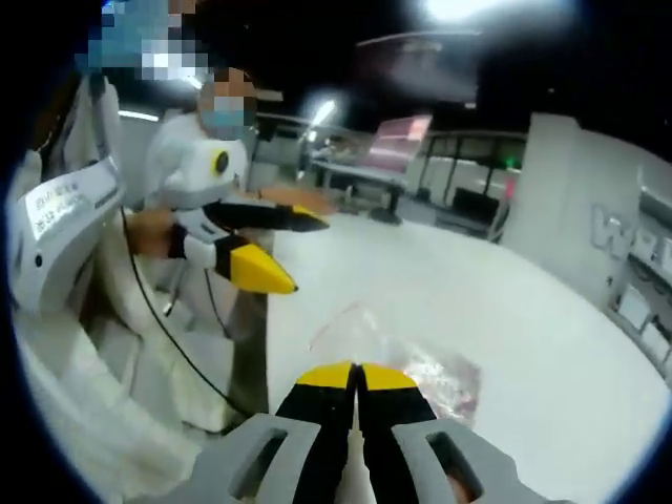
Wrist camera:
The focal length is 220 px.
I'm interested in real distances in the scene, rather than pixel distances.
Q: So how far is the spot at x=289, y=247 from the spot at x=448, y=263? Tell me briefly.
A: I get 0.311 m.
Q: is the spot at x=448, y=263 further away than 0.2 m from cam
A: Yep
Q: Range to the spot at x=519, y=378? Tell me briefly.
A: 0.143 m, roughly.
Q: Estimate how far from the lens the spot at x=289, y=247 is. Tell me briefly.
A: Depth: 0.303 m.
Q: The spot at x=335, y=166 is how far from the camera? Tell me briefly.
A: About 0.576 m.
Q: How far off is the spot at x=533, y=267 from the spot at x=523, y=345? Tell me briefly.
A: I get 0.822 m.
